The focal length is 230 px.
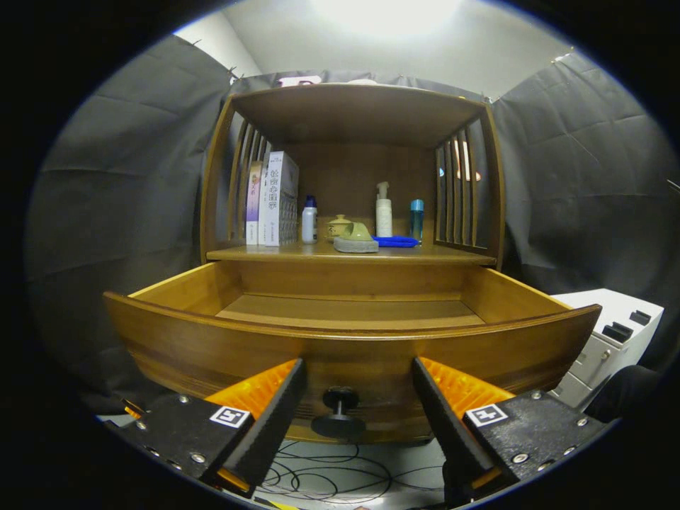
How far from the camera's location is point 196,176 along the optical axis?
34.15 inches

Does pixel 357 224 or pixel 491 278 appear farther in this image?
pixel 357 224

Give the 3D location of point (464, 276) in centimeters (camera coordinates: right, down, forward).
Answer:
(25.6, 5.0, 43.0)

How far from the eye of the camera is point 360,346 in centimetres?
13.5

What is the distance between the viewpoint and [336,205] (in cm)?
68.1

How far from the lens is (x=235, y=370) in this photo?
0.145m

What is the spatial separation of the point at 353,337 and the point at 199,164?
1150 millimetres

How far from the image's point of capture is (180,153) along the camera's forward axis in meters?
0.770

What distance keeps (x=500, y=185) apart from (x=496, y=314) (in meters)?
0.249

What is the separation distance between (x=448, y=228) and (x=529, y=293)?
1.259 ft

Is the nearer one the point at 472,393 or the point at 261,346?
the point at 472,393

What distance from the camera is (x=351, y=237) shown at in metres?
0.406

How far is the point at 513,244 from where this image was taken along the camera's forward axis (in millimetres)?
942

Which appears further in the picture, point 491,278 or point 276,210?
point 276,210

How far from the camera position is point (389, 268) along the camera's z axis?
436 mm

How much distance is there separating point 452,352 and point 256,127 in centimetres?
66.5

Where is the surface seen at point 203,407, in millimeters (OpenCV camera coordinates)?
(-61, 73, 64)
